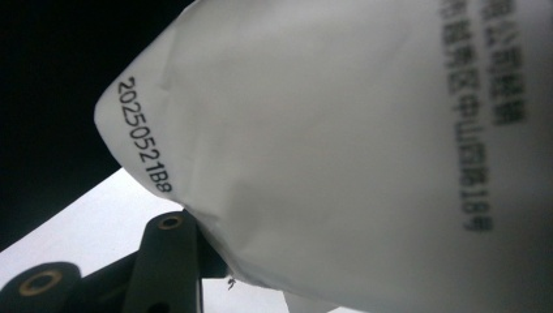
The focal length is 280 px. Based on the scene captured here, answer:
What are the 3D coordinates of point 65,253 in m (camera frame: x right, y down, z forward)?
(-0.197, 0.092, 0.264)

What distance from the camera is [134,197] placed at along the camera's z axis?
0.316 metres

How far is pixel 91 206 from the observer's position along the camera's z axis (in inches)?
12.52

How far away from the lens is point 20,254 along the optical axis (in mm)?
276

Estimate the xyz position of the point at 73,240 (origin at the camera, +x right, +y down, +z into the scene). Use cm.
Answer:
(-20.0, 8.4, 27.8)

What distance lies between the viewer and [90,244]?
0.268m

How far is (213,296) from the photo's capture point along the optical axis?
197 millimetres

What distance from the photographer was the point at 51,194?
0.334m

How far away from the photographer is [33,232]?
0.302 meters

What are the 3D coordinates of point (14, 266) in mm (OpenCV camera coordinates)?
(-245, 104, 265)

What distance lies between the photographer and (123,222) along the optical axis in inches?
11.18

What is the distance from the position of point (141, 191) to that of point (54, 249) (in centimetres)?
9.4

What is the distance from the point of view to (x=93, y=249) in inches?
10.27
